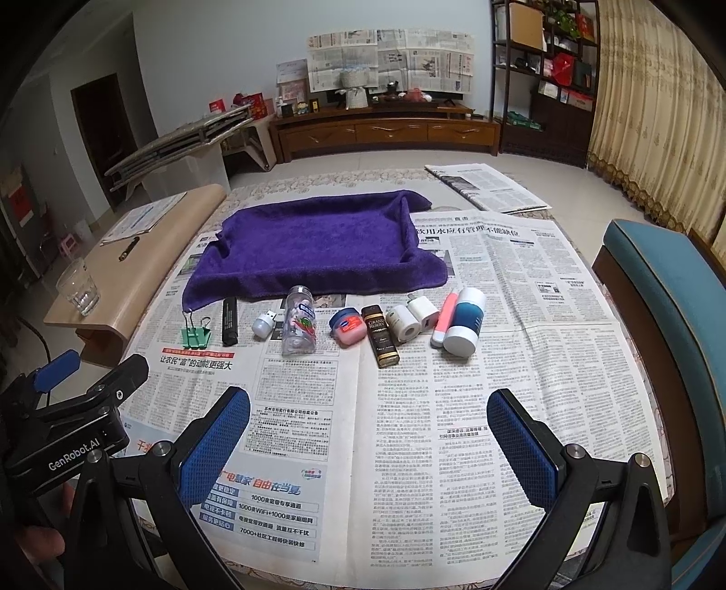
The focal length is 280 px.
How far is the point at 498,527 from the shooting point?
169 mm

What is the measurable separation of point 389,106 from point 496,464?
2.217 metres

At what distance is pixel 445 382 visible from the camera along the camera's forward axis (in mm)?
272

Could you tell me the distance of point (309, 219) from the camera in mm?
494

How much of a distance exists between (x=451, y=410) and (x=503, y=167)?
2.081 m

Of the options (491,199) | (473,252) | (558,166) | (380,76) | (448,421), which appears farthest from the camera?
(558,166)

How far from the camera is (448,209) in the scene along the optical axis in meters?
0.497

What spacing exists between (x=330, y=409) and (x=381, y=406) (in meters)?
0.051

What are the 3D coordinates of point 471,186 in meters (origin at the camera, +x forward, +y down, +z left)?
(0.555, -0.277, -0.230)

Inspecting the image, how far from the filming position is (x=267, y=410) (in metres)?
0.264

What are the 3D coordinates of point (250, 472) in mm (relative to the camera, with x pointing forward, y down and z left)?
(220, 157, 115)

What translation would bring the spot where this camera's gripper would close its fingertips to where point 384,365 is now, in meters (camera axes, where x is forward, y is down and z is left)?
(0.160, 0.021, -0.016)

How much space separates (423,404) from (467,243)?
27.4 cm

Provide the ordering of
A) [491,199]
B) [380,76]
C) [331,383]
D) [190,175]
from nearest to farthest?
[331,383]
[491,199]
[190,175]
[380,76]

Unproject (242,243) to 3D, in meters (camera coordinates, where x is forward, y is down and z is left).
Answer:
(0.465, -0.122, 0.229)

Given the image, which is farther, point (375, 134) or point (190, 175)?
point (375, 134)

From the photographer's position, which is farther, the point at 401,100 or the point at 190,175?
the point at 401,100

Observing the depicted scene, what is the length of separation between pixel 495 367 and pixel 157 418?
40.5 cm

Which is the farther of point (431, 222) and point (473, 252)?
point (431, 222)

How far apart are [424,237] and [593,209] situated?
181.6cm

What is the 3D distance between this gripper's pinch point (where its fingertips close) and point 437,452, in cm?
14.8

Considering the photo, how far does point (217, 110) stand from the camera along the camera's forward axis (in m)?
1.777

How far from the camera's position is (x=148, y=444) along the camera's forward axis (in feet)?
0.754

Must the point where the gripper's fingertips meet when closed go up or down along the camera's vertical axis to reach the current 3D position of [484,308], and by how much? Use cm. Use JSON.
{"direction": "up", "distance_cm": 3.8}

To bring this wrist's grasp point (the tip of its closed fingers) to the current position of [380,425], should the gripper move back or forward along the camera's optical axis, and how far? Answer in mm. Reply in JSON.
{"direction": "forward", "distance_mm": 120}

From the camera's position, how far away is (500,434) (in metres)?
0.092

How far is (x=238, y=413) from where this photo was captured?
0.096 meters
